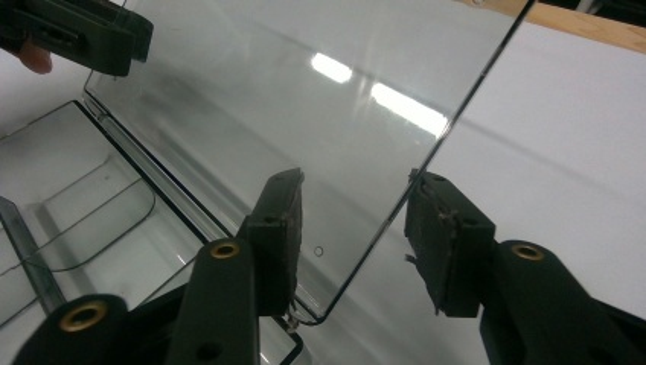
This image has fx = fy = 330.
Measured point to point, the surface at (262, 133) and the surface at (535, 199) are 16.0cm apart.
From the camera's viewpoint, the farther of the surface at (535, 199) and the surface at (453, 248) is the surface at (535, 199).
The surface at (479, 66) has a depth from the camera of 23.5cm.
The surface at (479, 66) and the surface at (453, 248) are 20.6cm apart.
Between the surface at (468, 228) and the surface at (316, 222), the distance is 10.7cm.
The depth of the surface at (262, 133) is 21.4cm.
From the look of it, the surface at (468, 228) is 7.1cm from the camera.
Seen from the camera, the surface at (316, 222) lies at a depth of 17.1cm.
